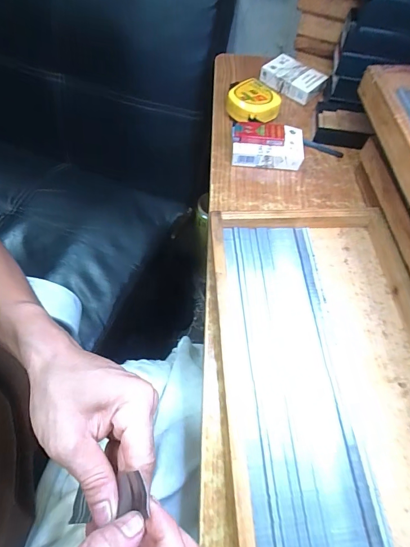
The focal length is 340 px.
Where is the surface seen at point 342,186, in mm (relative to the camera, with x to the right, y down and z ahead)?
(178, -113, 438)

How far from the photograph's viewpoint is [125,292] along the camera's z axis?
2.503ft

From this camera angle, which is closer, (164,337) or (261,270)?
(261,270)

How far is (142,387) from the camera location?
244 mm

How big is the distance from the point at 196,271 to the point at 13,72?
710 millimetres

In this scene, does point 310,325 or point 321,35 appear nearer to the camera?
point 310,325

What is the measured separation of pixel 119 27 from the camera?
0.720 meters

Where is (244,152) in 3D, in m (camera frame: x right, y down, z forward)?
(0.051, -0.157, 0.437)

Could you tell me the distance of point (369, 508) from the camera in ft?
0.868

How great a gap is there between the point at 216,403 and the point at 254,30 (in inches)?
29.94

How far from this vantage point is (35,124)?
943mm

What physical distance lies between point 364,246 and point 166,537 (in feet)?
1.094

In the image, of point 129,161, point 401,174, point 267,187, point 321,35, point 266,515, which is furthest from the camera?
point 129,161

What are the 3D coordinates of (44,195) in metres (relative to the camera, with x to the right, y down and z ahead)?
(-0.396, -0.193, 0.847)

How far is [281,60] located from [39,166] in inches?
32.78

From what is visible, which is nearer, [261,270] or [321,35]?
[261,270]

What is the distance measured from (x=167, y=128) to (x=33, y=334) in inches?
26.46

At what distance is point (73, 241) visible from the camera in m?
0.787

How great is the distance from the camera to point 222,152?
0.460 metres

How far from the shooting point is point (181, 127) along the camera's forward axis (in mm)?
798

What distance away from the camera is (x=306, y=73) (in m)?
0.512

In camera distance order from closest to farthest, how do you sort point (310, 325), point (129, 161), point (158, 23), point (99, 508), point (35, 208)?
1. point (99, 508)
2. point (310, 325)
3. point (158, 23)
4. point (35, 208)
5. point (129, 161)

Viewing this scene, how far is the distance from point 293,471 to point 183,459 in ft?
0.373
